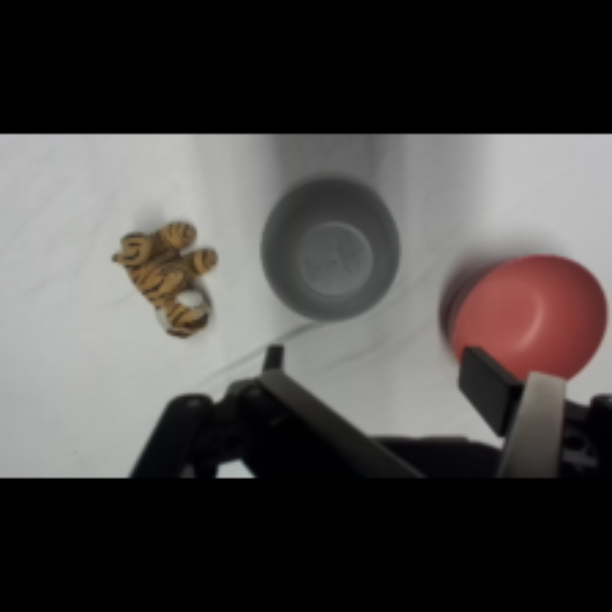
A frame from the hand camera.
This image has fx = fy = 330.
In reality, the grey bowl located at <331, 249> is 6.4 inches wide.
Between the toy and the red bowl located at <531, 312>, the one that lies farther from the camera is the red bowl.
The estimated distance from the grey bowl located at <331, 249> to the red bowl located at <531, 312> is 11.6 inches.
